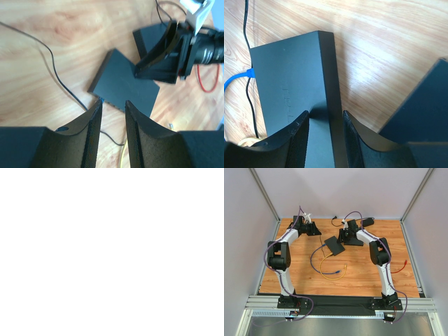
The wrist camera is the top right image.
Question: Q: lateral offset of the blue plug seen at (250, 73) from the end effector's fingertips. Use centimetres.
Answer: left 10

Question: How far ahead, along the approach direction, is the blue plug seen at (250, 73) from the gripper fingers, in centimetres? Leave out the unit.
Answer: 7

